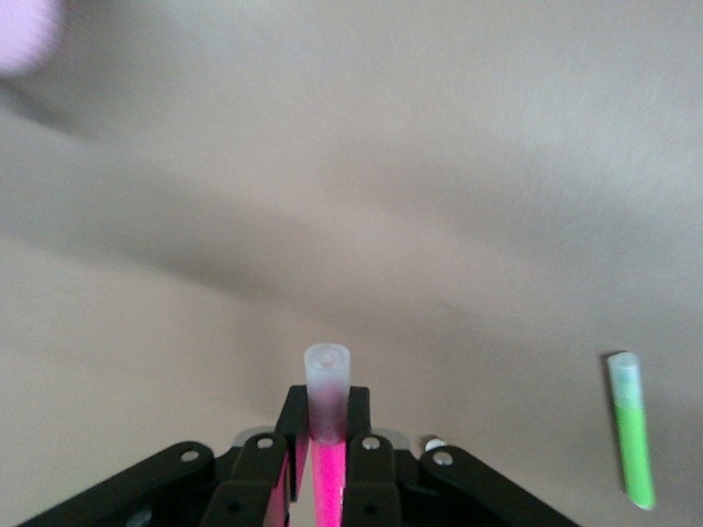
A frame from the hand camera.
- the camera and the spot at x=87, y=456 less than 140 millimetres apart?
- no
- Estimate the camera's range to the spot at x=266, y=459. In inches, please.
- 4.4 inches
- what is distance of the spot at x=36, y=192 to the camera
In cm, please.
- 23.8 centimetres
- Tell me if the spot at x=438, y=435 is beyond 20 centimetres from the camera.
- yes
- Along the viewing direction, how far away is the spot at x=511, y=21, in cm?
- 19.4 centimetres
